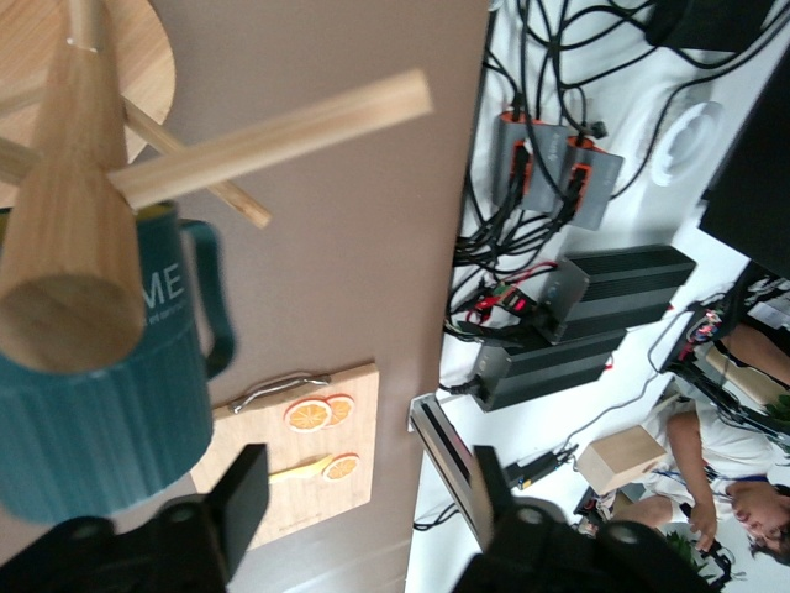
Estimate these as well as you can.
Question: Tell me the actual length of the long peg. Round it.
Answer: 8 cm

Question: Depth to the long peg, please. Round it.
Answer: 11 cm

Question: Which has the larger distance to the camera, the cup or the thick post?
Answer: the cup

